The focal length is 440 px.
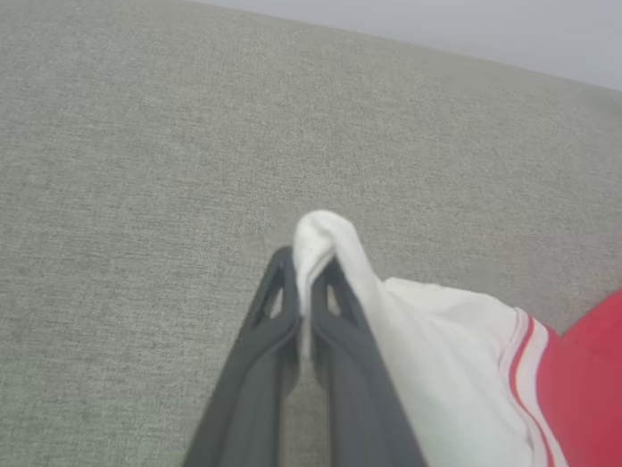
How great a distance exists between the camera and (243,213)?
0.238 metres

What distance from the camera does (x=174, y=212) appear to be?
0.757 feet

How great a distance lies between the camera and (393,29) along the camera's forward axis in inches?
23.95

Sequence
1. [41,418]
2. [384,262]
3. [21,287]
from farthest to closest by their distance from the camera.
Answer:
[384,262] > [21,287] > [41,418]

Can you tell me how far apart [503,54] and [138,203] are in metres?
0.604

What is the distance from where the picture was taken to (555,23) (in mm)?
601

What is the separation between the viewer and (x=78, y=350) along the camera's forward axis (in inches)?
7.08

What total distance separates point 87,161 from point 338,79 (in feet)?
0.654

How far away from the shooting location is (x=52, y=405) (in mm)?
167

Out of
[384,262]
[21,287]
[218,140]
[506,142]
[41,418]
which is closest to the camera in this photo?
[41,418]

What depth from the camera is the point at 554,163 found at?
1.064 ft

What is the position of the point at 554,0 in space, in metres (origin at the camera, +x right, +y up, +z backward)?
(0.333, 0.320, -0.577)

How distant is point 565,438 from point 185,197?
0.216 metres

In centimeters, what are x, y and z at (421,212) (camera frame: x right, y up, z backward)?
(6.6, 1.3, -26.3)

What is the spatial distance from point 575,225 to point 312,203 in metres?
0.176

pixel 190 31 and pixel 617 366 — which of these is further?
pixel 190 31

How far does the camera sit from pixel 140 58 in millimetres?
319

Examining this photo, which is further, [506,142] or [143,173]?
[506,142]

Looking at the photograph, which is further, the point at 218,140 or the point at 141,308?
the point at 218,140

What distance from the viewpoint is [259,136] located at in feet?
0.920

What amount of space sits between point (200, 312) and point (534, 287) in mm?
180

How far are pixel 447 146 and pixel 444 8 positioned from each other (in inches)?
14.99

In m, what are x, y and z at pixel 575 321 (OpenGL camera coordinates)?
(0.144, -0.048, -0.234)
